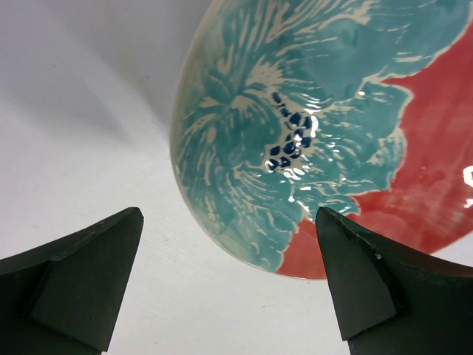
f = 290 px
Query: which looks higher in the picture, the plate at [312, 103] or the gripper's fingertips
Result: the plate at [312, 103]
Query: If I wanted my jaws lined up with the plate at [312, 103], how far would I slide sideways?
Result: 0.045m to the right
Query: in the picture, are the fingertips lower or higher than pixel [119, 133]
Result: lower
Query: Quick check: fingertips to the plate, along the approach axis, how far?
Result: 0.045m
